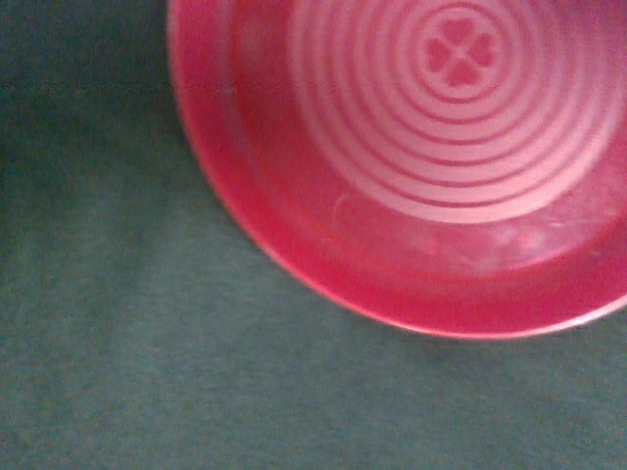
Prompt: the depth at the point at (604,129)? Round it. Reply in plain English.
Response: The distance between the lens and the point at (604,129) is 0.20 m.

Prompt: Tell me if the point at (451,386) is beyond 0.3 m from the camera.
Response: No.

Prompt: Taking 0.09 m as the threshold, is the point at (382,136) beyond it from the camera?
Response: Yes.

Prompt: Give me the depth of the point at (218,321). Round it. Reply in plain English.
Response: From the lens, the point at (218,321) is about 0.21 m away.

